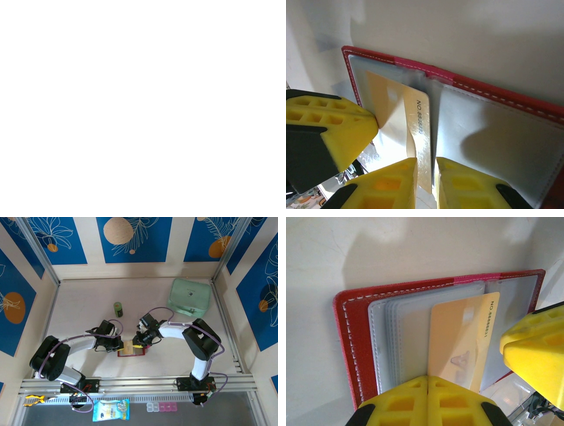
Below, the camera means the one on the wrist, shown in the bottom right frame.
how far to strafe and how far to raise or lower to aim at the greyish sleeves at (403, 334)
Measure in cm. Format: JSON Count right and down as positive.
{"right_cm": -1.1, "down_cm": -3.5}

distance camera the greyish sleeves at (403, 334)
Measure in cm. Format: JSON
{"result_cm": 7.3}

